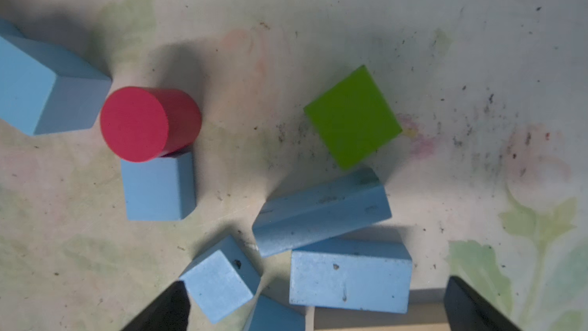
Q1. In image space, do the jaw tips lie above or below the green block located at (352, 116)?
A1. In the image, the jaw tips are below the green block located at (352, 116).

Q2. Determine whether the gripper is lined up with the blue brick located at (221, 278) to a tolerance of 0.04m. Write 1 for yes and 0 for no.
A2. 0

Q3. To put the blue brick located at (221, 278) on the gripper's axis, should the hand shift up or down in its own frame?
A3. To aim directly at the blue brick located at (221, 278), the end effector must shift, in its own frame, down.

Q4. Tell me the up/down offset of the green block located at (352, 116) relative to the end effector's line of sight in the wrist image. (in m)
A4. About 0.05m up.

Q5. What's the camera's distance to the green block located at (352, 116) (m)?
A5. The green block located at (352, 116) sits about 0.11m away.

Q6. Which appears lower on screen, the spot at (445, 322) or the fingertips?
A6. The spot at (445, 322) is lower in the shot.

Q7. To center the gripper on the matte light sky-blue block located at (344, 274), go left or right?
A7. Pretty sure it's right.

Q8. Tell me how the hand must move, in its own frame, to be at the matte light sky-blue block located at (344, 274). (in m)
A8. Measured from the fingertips in the gripper's own frame, the matte light sky-blue block located at (344, 274) lies 0.02m right, 0.03m down and 0.03m forward.

